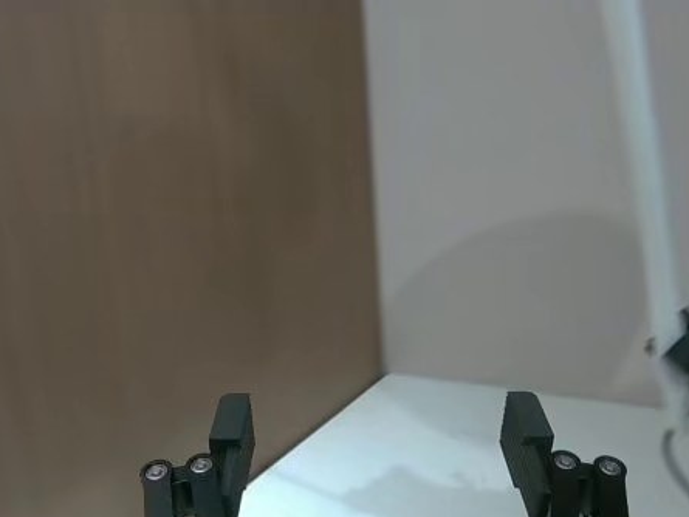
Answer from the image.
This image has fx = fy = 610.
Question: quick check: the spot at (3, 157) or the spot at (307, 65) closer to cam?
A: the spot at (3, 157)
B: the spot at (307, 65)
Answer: A

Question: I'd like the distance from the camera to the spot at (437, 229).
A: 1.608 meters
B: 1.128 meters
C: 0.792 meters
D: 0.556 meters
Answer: C

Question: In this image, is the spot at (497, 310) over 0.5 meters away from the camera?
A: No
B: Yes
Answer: B

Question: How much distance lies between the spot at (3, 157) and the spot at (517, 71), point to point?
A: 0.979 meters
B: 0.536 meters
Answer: B

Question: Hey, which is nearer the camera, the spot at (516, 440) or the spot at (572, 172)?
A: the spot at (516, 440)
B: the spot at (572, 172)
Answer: A

